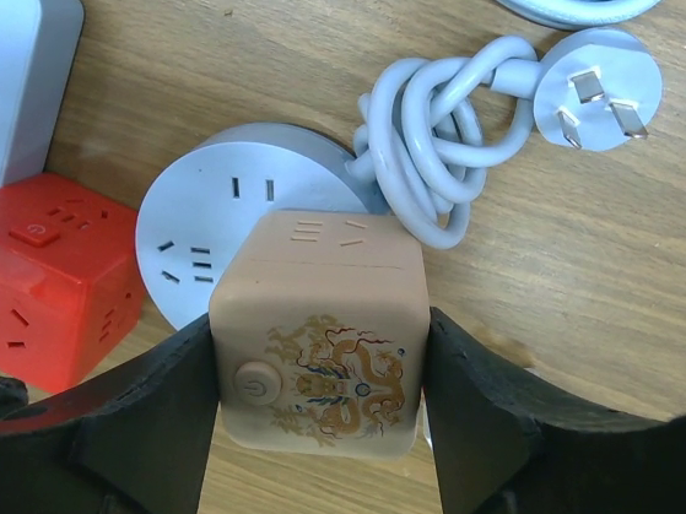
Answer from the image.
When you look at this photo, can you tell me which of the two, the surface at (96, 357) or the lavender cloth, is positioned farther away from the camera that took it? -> Not in this picture
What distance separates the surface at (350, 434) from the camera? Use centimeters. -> 12.9 cm
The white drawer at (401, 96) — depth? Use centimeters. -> White drawer not found
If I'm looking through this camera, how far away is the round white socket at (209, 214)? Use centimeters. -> 17.9 cm
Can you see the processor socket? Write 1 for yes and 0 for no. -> 0
